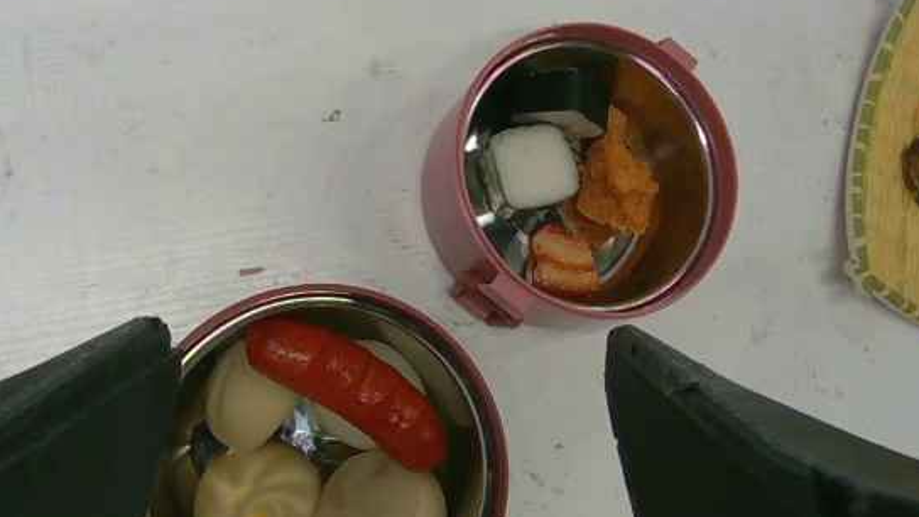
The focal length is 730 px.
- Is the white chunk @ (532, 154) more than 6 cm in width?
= nope
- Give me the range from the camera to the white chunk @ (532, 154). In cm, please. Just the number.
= 37.2
